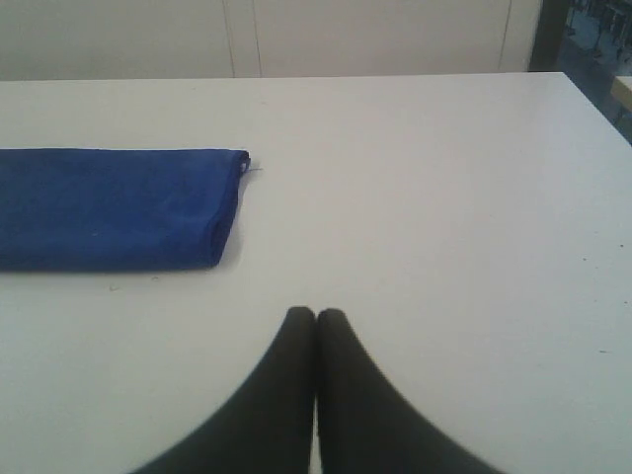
- quick check: pixel 297,192 or pixel 225,391 closer to cam?
= pixel 225,391
- Of pixel 340,403 and pixel 113,279, which one is farther from the camera?
= pixel 113,279
- More than 20cm between the camera and pixel 316,379?
= nope
- Find the distance between pixel 297,192 and pixel 376,279. Measure in cm. Leave out the unit.
= 13.6
